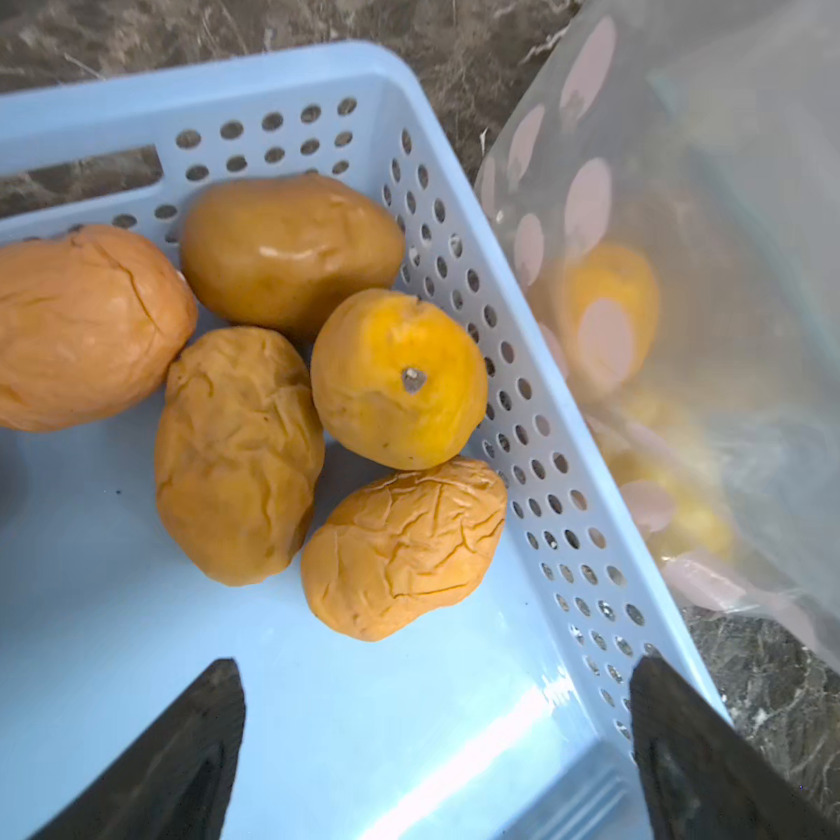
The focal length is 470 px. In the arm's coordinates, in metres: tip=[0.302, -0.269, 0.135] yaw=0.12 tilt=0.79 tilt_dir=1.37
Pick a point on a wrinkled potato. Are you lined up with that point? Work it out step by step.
Wrinkled potato: at (397, 555)
Going straight down, the gripper lands at: (369, 627)
Gap right in the image: about 0.008 m
Gap up in the image: about 0.024 m
Image right, in the arm's axes = (cos(yaw), sin(yaw)) = (cos(0.12), sin(0.12)) = (0.993, 0.120)
Image up, in the arm's axes = (-sin(yaw), cos(yaw)) = (-0.120, 0.993)
Move = gap right * image right + gap up * image up = 0.008 * (0.993, 0.120) + 0.024 * (-0.120, 0.993) = (0.005, 0.025) m
New position = tip + move = (0.302, -0.269) + (0.005, 0.025) = (0.307, -0.244) m
Distance to move = sqrt(0.005^2 + 0.025^2) = 0.025 m
Lined up (within 0.02 m)? 0.025 >= 0.02, so no
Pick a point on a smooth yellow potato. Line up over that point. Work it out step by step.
Smooth yellow potato: at (285, 243)
Going straight down, the gripper lands at: (369, 627)
Gap right in the image: about -0.039 m
Gap up in the image: about 0.128 m
Image right, in the arm's axes = (cos(yaw), sin(yaw)) = (cos(0.12), sin(0.12)) = (0.993, 0.120)
Image up, in the arm's axes = (-sin(yaw), cos(yaw)) = (-0.120, 0.993)
Move = gap right * image right + gap up * image up = -0.039 * (0.993, 0.120) + 0.128 * (-0.120, 0.993) = (-0.054, 0.122) m
New position = tip + move = (0.302, -0.269) + (-0.054, 0.122) = (0.248, -0.147) m
Distance to move = sqrt((-0.054)^2 + 0.122^2) = 0.133 m
Already lined up (within 0.02 m)? 0.133 >= 0.02, so no
